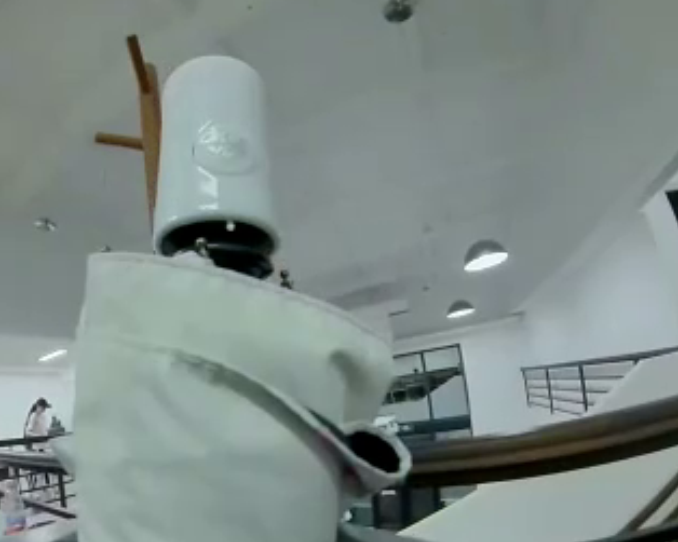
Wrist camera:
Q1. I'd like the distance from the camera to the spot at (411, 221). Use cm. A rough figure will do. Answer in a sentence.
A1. From the viewpoint of this photo, the spot at (411, 221) is 482 centimeters away.

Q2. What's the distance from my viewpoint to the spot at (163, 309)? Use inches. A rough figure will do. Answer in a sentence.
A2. From the viewpoint of this photo, the spot at (163, 309) is 2 inches away.

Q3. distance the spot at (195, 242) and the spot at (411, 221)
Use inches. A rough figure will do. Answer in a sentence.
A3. Between the spot at (195, 242) and the spot at (411, 221), the distance is 193 inches.

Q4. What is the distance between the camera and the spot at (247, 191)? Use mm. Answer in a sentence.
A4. Seen from the camera, the spot at (247, 191) lies at a depth of 86 millimeters.

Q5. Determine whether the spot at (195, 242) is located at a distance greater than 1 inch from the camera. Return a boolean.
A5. true

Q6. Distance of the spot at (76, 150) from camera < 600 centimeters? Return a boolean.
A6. true

